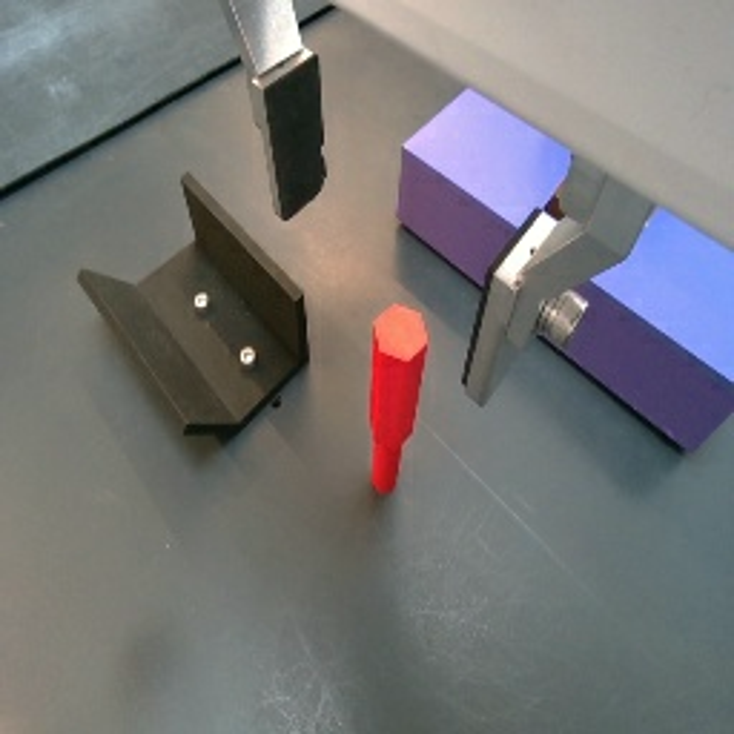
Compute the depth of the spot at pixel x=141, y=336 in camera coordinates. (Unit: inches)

Looks like 10.4 inches.

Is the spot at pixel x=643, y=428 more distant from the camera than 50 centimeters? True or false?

False.

